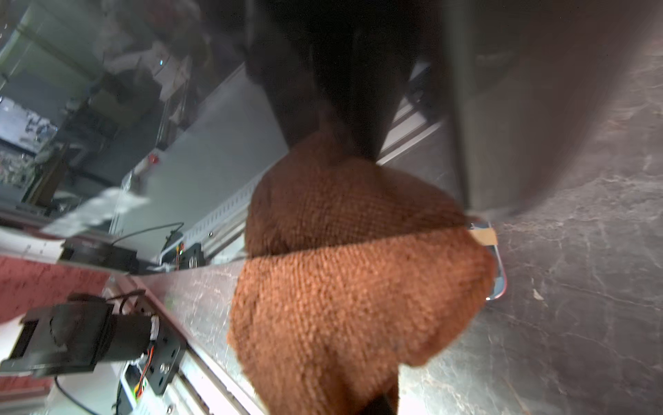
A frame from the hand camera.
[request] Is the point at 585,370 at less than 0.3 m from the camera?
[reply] Yep
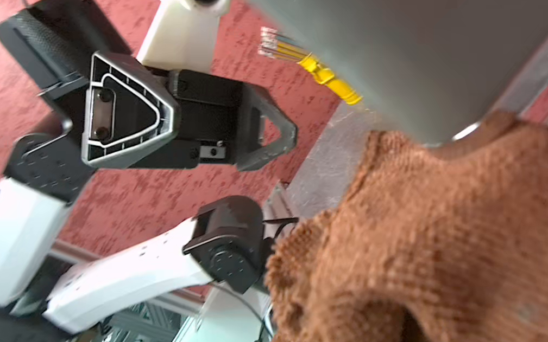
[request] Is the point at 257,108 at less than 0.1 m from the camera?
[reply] Nope
